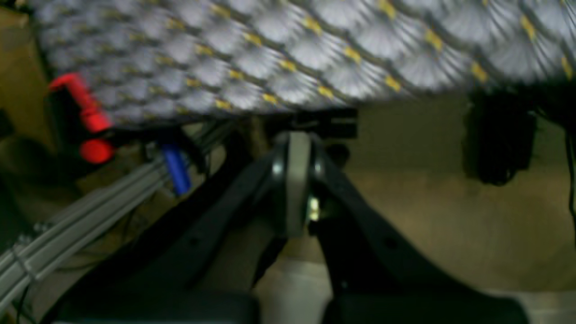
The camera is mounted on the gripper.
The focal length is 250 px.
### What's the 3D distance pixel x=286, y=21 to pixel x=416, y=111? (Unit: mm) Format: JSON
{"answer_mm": 765}

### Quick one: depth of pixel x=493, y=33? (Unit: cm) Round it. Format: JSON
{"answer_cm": 11}

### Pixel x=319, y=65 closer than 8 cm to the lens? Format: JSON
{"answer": false}

